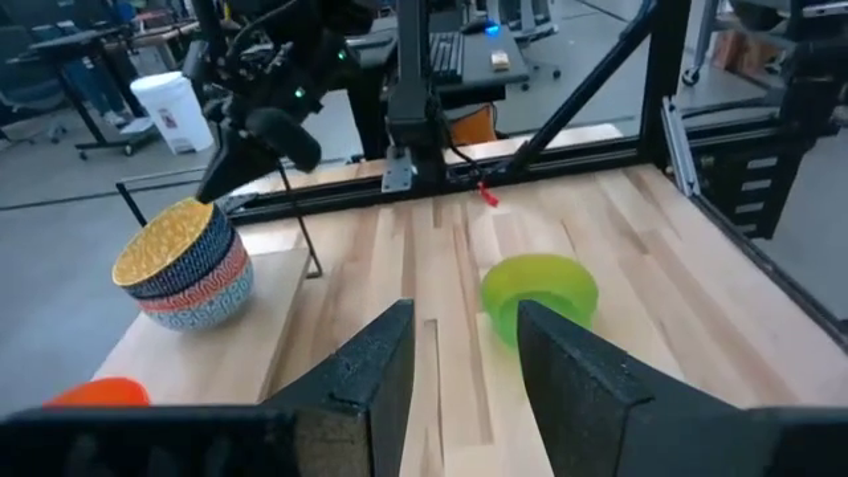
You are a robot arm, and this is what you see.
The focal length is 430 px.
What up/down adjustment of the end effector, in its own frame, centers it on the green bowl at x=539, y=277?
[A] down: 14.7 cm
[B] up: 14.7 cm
[A]
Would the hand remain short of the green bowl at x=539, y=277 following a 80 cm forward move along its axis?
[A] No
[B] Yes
[A]
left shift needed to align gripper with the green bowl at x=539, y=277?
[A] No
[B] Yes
[A]
